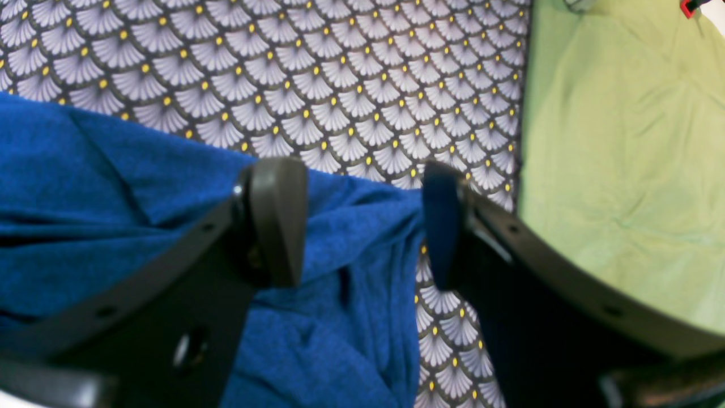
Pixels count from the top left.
Which would the camera see as farther away: the patterned cloth at pixel (339, 73) or the blue T-shirt at pixel (84, 186)? Tell me briefly. The patterned cloth, I'd say.
Which sits in front relative to the camera, the point at (615, 56) or the point at (158, 36)? Tell me briefly. Closer: the point at (158, 36)
What distance separates the point at (712, 266) from the camera in inches? Tell me briefly. Depth: 14.2 in.
